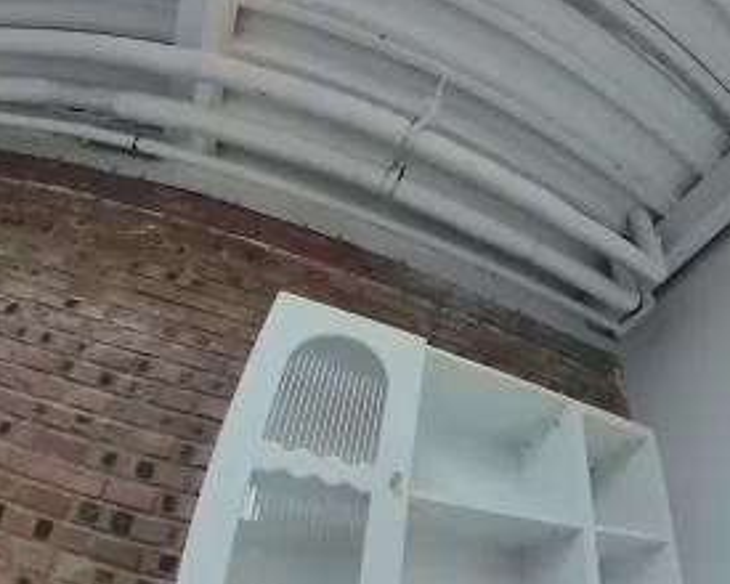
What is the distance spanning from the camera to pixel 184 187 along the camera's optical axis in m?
1.514

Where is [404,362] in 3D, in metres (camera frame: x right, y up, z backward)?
(0.073, -0.131, -0.769)

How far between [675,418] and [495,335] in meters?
0.751

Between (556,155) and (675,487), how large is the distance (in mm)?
1344

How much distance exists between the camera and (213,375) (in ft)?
3.363

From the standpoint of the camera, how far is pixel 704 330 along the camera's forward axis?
1.151m

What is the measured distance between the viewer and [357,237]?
1.536 m

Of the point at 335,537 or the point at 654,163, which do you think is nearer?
the point at 335,537

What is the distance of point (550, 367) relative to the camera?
1377 mm

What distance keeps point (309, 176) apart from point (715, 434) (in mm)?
1585

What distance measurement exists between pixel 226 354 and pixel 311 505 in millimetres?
616

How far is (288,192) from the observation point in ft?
4.611

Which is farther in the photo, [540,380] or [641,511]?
[540,380]

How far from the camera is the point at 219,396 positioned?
0.987m

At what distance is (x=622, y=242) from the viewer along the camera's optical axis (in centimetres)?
120.9

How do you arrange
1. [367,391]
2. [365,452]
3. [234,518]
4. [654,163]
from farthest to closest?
[654,163] > [367,391] > [365,452] > [234,518]

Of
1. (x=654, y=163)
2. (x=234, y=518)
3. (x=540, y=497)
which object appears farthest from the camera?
(x=654, y=163)

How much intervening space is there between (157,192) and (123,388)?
30.28 inches

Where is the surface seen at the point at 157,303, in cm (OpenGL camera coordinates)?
(-56.4, -0.8, -114.0)

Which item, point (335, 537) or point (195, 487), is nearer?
point (335, 537)

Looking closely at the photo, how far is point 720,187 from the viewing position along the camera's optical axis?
120.7cm

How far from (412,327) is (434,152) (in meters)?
0.532

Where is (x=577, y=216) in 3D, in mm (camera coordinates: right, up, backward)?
(649, 278, -1209)
